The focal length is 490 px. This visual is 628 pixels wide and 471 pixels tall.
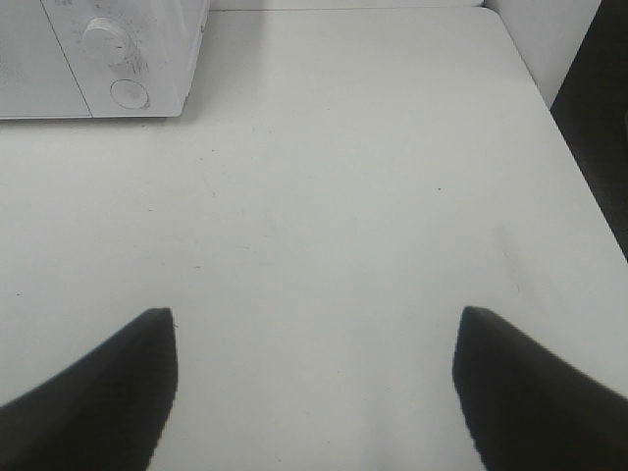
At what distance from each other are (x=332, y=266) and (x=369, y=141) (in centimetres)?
16.4

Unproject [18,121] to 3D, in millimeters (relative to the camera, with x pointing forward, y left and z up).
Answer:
(537, 320, 103)

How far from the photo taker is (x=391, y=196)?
1.539 ft

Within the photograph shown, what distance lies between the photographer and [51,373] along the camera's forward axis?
36.1 cm

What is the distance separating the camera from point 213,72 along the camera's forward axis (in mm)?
595

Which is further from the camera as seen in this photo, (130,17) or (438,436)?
(130,17)

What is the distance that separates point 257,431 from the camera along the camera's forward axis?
0.336 meters

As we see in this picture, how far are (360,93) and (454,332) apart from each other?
30.6 centimetres

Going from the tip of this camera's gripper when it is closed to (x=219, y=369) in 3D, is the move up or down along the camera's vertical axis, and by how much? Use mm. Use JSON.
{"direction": "down", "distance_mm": 81}

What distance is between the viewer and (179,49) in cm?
50.1

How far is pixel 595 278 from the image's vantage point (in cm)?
41.6

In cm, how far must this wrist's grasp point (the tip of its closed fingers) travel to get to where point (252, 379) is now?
25.6

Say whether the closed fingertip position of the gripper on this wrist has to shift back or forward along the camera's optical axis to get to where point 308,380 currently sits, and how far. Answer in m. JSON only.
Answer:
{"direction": "forward", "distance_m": 0.236}

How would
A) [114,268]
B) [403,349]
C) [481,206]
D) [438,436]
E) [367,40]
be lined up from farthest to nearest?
[367,40]
[481,206]
[114,268]
[403,349]
[438,436]

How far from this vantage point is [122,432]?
0.090 m

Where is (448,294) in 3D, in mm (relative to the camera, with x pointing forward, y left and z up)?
(402, -111, -64)

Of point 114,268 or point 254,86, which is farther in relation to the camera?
point 254,86

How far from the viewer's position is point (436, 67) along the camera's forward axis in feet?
1.994

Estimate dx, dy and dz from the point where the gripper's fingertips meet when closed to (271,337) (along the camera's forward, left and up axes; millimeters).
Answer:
(257, 33, -62)

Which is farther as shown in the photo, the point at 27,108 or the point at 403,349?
the point at 27,108

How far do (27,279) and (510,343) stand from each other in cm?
41.7

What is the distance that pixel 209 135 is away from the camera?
1.713ft

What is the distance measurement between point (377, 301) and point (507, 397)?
305mm

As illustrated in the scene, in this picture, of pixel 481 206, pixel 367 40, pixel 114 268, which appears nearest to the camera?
pixel 114 268

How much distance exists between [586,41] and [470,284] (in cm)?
32.5

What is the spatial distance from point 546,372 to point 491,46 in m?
0.633

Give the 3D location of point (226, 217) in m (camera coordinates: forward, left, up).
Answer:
(0.452, 0.080, -0.001)
